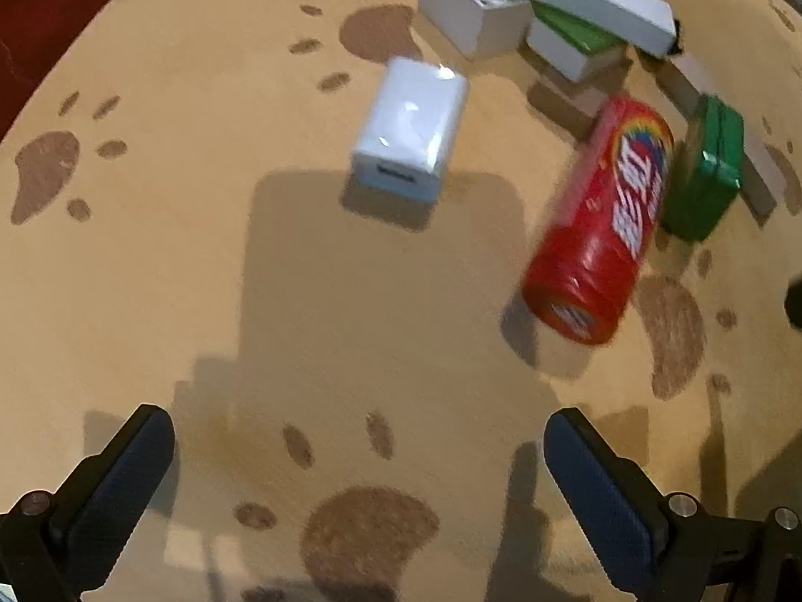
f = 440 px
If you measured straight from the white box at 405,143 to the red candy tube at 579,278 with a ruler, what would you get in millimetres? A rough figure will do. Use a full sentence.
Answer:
In the real scene, the white box at 405,143 and the red candy tube at 579,278 are separated by 66 mm, point to point.
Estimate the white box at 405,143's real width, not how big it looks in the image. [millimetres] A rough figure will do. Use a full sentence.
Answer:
The estimated width of the white box at 405,143 is 28 mm.
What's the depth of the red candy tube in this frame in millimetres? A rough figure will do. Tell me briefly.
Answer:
The depth of the red candy tube is 113 mm.
